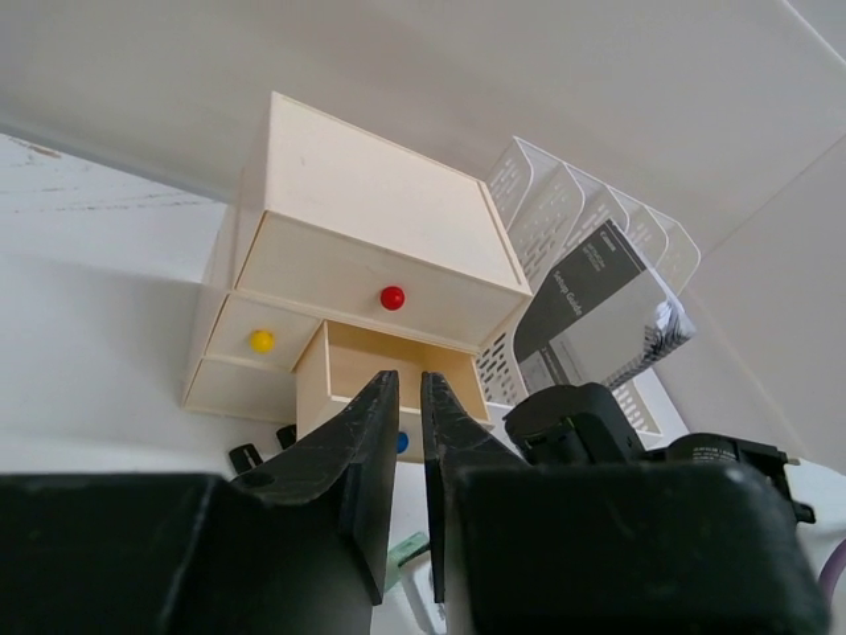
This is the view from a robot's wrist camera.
Suppose the gripper extends 100 millimeters forward. Do the fingertips end up beyond the point level with the drawer box at (348, 214)? True or false?
Answer:
false
camera frame: the location of the drawer box at (348, 214) relative to the red knob at (391, 296), as left/right, up/down, forward/back distances? Measure in millimetres. Count left and up and forward as positive.
Answer:
[+30, +58, -25]
